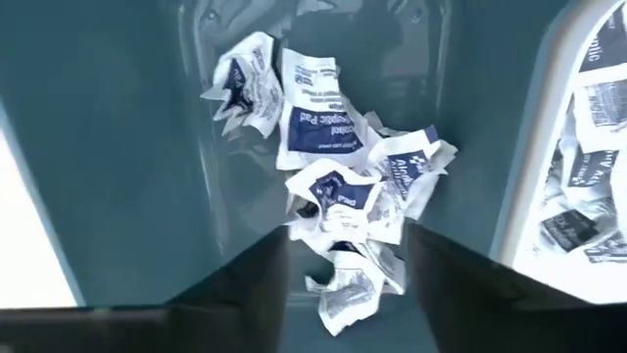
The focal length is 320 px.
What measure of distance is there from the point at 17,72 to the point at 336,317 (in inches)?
6.20

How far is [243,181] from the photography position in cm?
16.4

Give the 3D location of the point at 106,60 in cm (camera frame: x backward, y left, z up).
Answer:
(-10.0, 6.7, 3.8)

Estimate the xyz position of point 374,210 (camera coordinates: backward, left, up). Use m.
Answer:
(-0.136, -0.025, -0.013)

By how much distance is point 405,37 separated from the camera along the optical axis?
0.132m

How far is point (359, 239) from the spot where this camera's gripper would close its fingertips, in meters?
0.033

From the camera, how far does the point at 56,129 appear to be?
88 millimetres

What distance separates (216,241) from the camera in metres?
0.185

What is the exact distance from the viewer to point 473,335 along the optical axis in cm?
6.7

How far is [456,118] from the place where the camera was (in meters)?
0.135

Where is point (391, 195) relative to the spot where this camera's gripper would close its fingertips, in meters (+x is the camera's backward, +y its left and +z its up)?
(-0.024, -0.021, 0.012)

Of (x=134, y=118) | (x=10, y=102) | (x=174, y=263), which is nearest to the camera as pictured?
(x=10, y=102)

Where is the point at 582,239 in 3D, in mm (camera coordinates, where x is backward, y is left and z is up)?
(-151, -128, -29)

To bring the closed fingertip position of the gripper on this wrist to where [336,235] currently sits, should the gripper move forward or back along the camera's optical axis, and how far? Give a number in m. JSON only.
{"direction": "forward", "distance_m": 0.031}

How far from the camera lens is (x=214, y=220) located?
181 mm

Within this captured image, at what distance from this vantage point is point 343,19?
5.11 inches

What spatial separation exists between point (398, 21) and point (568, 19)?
60 millimetres

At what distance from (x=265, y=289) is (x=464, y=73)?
0.113m

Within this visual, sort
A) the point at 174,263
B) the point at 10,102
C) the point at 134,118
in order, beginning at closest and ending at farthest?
the point at 10,102, the point at 134,118, the point at 174,263

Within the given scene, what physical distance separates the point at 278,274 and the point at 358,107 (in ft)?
0.296

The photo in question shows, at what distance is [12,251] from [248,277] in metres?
0.206

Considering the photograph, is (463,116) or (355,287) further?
(355,287)

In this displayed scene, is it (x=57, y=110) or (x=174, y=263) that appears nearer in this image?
(x=57, y=110)

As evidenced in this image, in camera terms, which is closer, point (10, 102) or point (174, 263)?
point (10, 102)

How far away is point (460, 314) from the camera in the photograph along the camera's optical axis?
7.1cm

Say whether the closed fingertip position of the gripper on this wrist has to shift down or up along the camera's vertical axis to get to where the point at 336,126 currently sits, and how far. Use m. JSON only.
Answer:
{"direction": "up", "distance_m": 0.040}

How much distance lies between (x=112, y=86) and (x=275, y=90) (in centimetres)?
5.9
